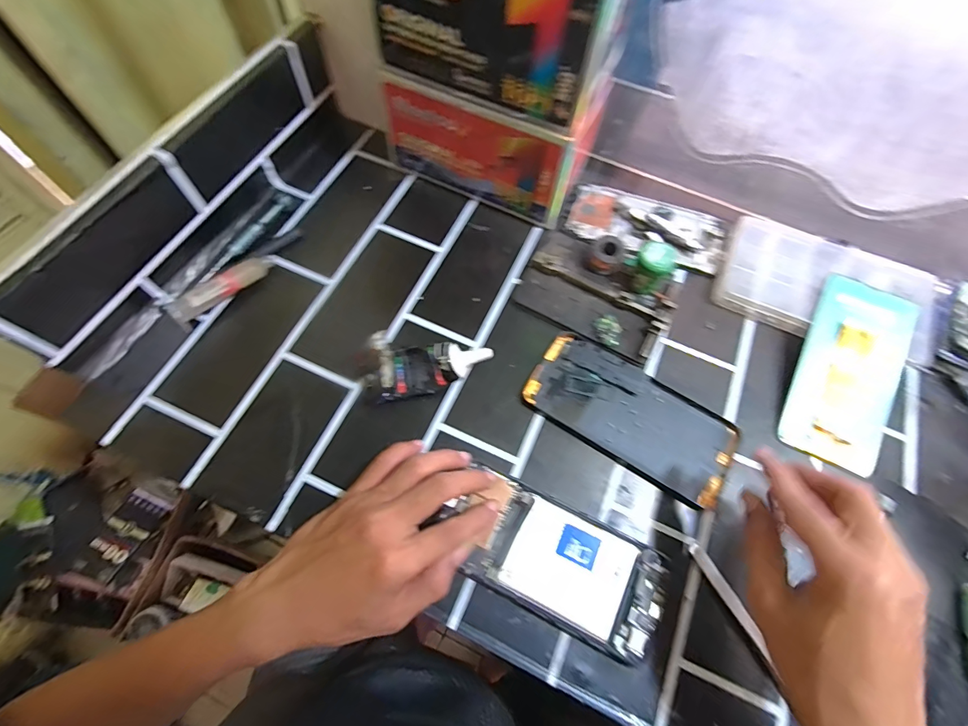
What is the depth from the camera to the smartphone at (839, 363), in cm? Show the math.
Edges: (875, 288), (822, 461)
True size across the line of sight ≈ 14.8 cm
Size in the image = √((875 - 822)² + (461 - 288)²) = 181 px
Focal length ≈ 430 px
Depth = focal length · true size / size in the image = 430 · 14.8 / 181 = 35.2 cm
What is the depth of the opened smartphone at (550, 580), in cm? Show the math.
Edges: (477, 543), (654, 631)
True size across the line of sight ≈ 13.5 cm
Size in the image = √((654 - 477)² + (631 - 543)²) = 198 px
Depth = focal length · true size / size in the image = 430 · 13.5 / 198 = 29.3 cm
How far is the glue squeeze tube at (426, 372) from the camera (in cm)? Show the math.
Edges: (367, 338), (491, 358)
True size across the line of sight ≈ 9.9 cm
Size in the image = √((491 - 367)² + (358 - 338)²) = 126 px
Depth = focal length · true size / size in the image = 430 · 9.9 / 126 = 33.8 cm
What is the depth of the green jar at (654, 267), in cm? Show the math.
Edges: (651, 240), (651, 293)
True size across the line of sight ≈ 4.7 cm
Size in the image = 293 - 240 = 53 px
Depth = focal length · true size / size in the image = 430 · 4.7 / 53 = 38.1 cm
